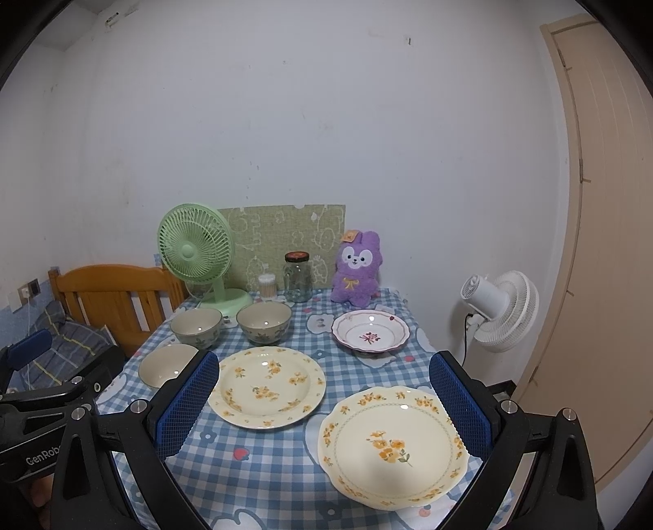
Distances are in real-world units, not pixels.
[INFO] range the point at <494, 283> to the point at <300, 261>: 27.4 in
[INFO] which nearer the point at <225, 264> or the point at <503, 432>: the point at <503, 432>
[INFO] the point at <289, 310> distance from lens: 22.0 in
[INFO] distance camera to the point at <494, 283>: 30.4 in
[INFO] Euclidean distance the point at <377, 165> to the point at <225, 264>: 20.5 in
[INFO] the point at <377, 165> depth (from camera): 27.4 in
